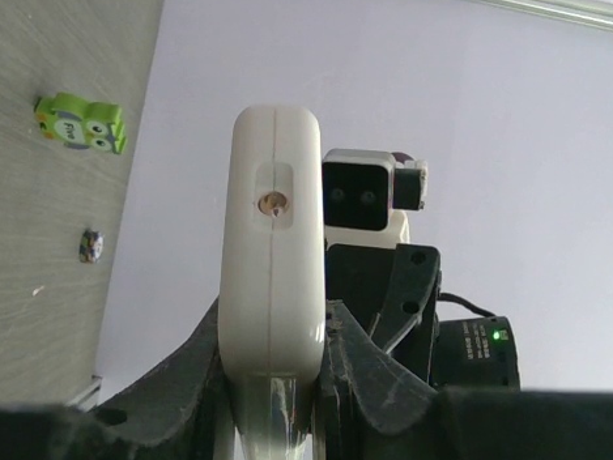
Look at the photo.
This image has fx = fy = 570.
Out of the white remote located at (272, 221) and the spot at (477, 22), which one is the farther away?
spot at (477, 22)
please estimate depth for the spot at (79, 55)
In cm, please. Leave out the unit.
54.7
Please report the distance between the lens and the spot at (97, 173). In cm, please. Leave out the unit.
67.0
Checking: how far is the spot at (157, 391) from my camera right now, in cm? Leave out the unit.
8.1
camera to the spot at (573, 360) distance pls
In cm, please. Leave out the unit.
93.9
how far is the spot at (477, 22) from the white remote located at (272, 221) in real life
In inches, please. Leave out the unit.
38.0
